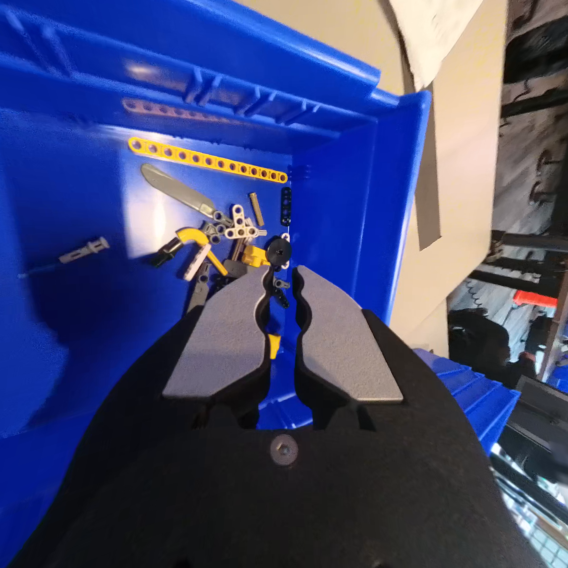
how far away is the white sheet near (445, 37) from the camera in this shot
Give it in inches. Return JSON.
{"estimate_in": 9}
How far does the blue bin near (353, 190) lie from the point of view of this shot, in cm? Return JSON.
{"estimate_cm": 15}
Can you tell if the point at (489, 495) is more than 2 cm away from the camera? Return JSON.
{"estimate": true}
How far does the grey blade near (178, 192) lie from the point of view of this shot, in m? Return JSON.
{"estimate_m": 0.15}
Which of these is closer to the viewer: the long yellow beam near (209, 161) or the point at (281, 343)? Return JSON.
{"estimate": "long yellow beam near (209, 161)"}
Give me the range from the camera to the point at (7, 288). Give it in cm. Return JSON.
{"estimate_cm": 13}
